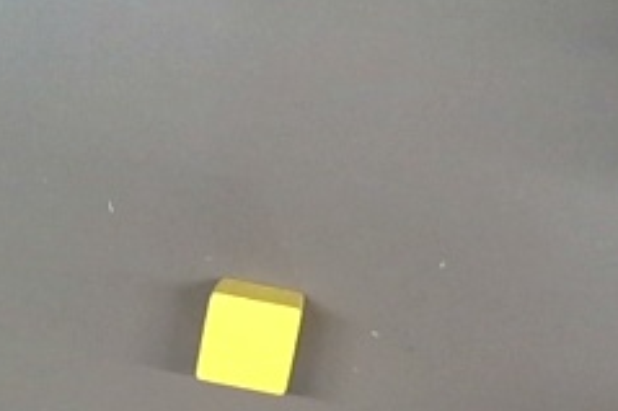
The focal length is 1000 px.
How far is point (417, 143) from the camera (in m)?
0.563
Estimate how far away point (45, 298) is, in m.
0.587
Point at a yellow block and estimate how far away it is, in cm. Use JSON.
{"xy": [252, 334], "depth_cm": 53.9}
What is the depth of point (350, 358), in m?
0.591
